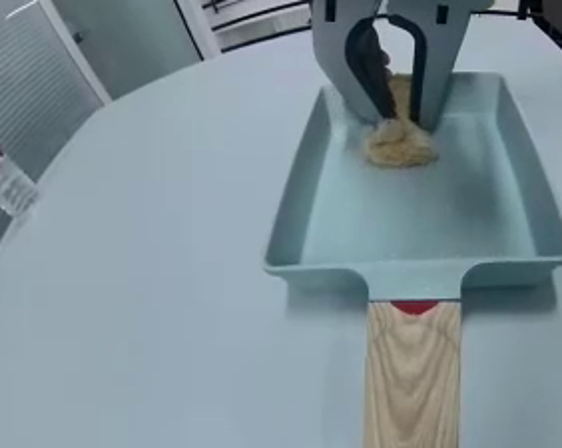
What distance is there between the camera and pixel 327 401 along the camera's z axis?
0.133m

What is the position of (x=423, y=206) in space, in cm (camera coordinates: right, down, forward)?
(9.1, -1.6, 18.7)

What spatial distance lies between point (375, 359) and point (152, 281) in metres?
0.201

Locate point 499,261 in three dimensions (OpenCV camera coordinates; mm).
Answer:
(100, 13, 115)

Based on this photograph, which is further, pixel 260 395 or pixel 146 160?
pixel 146 160

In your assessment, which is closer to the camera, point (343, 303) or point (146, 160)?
point (343, 303)

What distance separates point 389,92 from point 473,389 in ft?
0.724

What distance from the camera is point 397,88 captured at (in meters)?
0.238

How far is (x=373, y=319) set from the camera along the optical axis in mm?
109

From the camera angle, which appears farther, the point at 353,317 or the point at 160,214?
the point at 160,214

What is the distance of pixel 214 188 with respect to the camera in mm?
293

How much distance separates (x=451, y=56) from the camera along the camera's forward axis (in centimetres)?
17.7

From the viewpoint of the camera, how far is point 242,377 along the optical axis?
162 millimetres

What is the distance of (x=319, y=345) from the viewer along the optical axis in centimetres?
15.5

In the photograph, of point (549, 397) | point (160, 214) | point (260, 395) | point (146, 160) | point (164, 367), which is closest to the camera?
point (549, 397)

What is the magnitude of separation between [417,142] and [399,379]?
17.8 centimetres

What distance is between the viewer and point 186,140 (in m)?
0.387

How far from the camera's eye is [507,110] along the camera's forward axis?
19.4 cm

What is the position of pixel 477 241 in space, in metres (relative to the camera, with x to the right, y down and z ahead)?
(0.113, 0.006, 0.152)

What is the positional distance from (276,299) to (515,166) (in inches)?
7.42

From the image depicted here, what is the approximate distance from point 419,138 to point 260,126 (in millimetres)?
179

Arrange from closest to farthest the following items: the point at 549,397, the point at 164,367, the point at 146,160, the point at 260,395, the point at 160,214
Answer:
1. the point at 549,397
2. the point at 260,395
3. the point at 164,367
4. the point at 160,214
5. the point at 146,160
